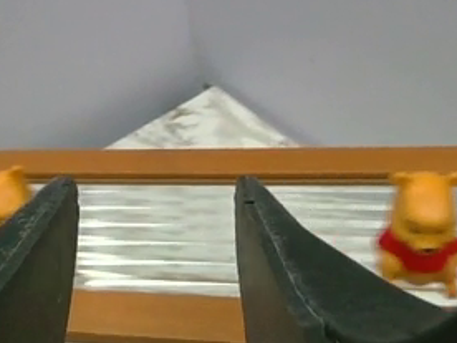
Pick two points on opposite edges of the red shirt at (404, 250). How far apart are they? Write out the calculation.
Actual size ≈ 2.4 cm
Edges: (379, 246), (449, 258)
Size in pixels = √((449 - 379)² + (258 - 246)²) = 71 px
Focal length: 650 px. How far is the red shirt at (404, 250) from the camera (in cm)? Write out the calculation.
Depth = focal length × actual size / size in pixels = 650 × 2.4 / 71 = 22.0 cm
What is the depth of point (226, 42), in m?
0.773
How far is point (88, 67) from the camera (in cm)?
76.4
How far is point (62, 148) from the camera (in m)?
0.792
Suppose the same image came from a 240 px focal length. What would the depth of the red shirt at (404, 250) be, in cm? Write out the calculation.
Depth = focal length × actual size / size in pixels = 240 × 2.4 / 71 = 8.1 cm
